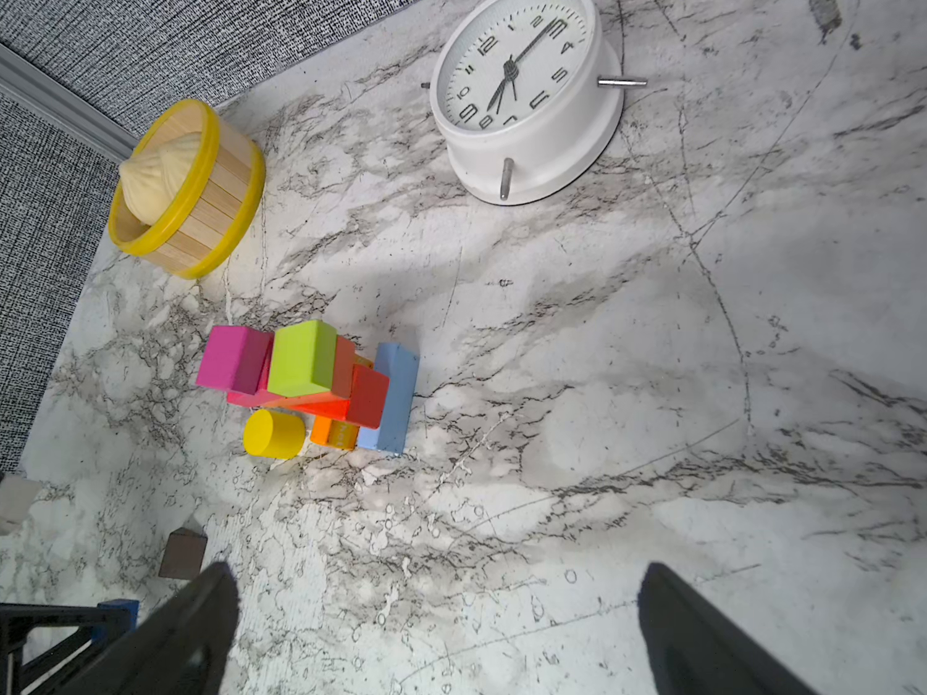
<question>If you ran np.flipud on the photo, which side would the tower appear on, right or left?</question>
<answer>Left.</answer>
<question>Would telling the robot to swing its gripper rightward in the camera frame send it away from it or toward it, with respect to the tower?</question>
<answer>Away from it.</answer>
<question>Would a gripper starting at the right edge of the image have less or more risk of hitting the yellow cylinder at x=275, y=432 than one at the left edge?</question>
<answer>Less.</answer>
